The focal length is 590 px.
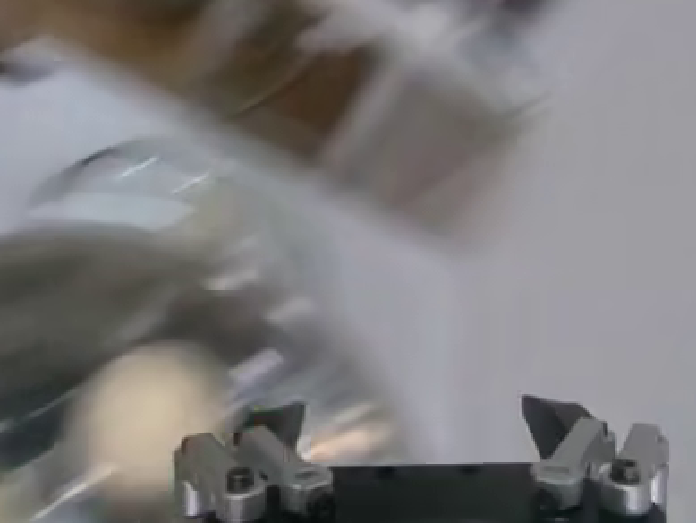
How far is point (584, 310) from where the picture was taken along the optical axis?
560 mm

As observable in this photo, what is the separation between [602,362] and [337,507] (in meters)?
0.43

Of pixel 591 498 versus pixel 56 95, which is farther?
pixel 56 95

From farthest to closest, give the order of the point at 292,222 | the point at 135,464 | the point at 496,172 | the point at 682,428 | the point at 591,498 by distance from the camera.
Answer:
the point at 496,172, the point at 292,222, the point at 682,428, the point at 135,464, the point at 591,498

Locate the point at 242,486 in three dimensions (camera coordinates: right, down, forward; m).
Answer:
(-0.026, 0.055, 0.145)

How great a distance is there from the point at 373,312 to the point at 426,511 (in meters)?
0.54

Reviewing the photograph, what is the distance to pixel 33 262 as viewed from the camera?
0.31m

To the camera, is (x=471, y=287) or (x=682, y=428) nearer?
(x=682, y=428)

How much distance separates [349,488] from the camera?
0.519 feet

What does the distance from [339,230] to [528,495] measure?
1.954 ft

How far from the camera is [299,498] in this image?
14.1cm

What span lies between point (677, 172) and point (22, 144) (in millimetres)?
608

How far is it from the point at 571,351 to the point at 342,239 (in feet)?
1.00

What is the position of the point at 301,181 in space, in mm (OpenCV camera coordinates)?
(-55, -97, 741)

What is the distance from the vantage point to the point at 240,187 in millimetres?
683

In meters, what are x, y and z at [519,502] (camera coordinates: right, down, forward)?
(0.044, 0.061, 0.143)

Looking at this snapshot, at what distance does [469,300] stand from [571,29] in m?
0.37

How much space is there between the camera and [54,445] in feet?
1.02

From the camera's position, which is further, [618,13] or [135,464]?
[618,13]

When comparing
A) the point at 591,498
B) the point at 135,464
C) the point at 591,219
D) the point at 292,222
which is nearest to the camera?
the point at 591,498

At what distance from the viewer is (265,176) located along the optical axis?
0.71 metres

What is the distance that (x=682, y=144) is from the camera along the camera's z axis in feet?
1.70

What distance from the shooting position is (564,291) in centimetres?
60.6
